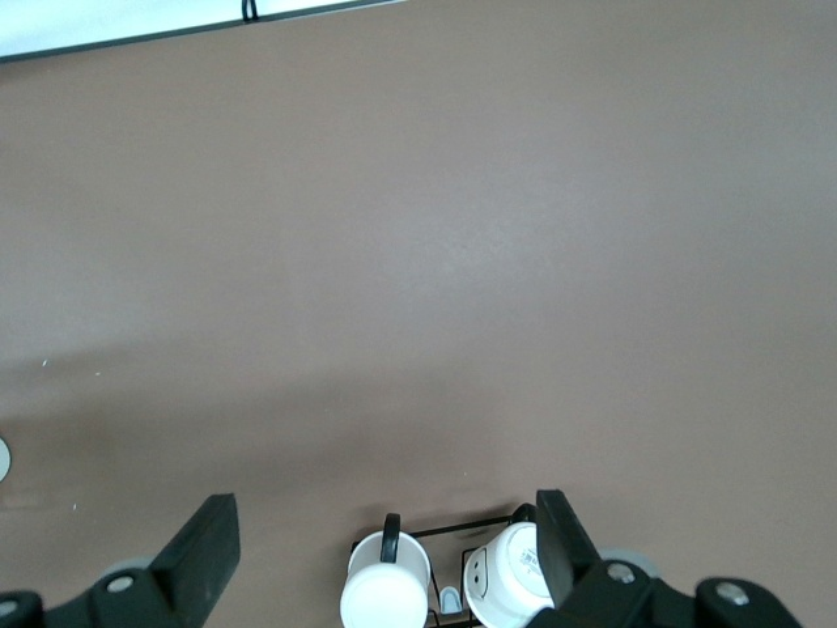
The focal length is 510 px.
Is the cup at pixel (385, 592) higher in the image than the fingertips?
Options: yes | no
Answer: no
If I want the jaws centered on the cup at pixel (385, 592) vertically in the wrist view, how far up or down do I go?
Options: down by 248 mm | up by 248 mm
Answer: down by 248 mm
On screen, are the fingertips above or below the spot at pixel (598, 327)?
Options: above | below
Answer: below
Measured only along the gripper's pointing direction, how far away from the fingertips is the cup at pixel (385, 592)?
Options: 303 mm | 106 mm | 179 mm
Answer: 303 mm
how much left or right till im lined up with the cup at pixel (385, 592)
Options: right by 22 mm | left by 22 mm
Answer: left by 22 mm
